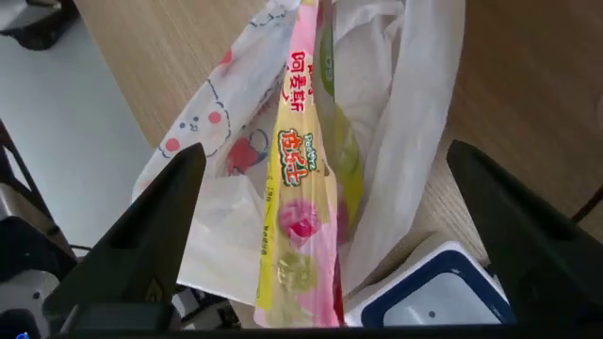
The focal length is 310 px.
nearest to cam (the scanner at (433, 297)|point (581, 94)): the scanner at (433, 297)
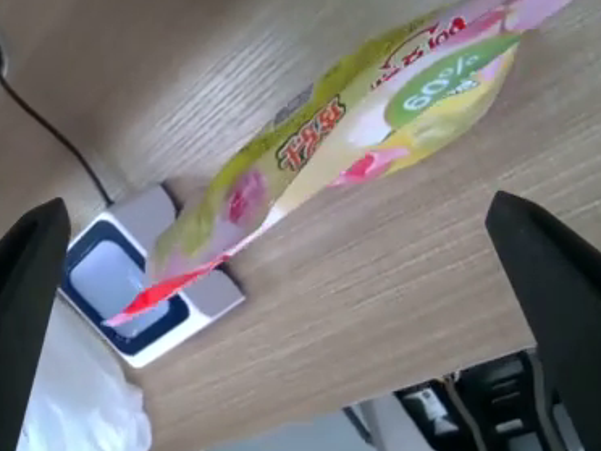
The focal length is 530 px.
nearest to cam (point (443, 215)|point (167, 152)): point (443, 215)
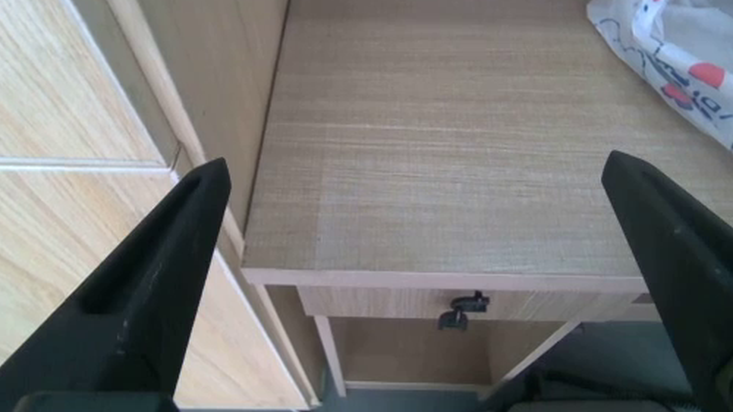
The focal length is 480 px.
nearest to cam (point (57, 148)|the bag at (700, 8)): point (57, 148)
